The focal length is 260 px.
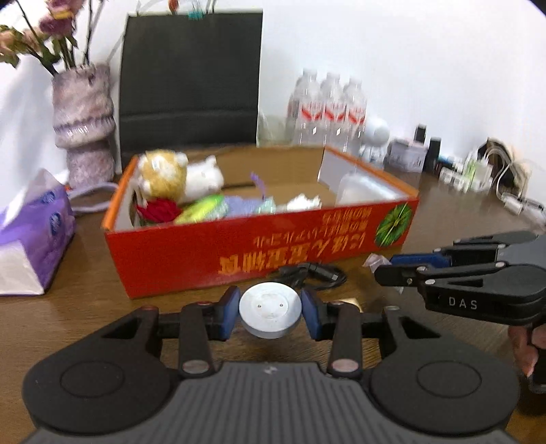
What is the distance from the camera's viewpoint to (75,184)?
0.383 metres

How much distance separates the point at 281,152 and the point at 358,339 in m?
0.379

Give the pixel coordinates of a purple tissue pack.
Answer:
(31, 236)

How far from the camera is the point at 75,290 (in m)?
0.192

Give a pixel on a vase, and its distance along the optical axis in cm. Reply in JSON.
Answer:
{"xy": [85, 126], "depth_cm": 33.3}

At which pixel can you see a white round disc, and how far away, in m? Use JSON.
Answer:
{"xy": [270, 315], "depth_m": 0.133}

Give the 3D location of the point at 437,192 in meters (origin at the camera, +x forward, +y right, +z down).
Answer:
(0.517, 0.399, -0.089)

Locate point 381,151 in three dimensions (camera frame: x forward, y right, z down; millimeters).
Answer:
(628, 298, -212)

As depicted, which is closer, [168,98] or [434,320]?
[434,320]

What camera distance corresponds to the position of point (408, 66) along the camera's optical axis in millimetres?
562

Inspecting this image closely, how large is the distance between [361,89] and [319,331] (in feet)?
2.174

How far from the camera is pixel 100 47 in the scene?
1.114 feet

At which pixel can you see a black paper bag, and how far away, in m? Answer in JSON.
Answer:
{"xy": [191, 85], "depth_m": 0.374}

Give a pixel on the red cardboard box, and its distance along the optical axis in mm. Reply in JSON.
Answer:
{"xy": [239, 253], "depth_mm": 209}

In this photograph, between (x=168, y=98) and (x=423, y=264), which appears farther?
(x=168, y=98)

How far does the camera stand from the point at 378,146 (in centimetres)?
60.7

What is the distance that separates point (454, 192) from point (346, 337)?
66.6 cm

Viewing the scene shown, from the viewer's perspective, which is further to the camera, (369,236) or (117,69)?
(117,69)

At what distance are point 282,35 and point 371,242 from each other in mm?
492

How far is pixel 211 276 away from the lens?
213 millimetres

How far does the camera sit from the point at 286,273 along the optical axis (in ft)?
0.737

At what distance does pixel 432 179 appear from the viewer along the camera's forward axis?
0.611 m
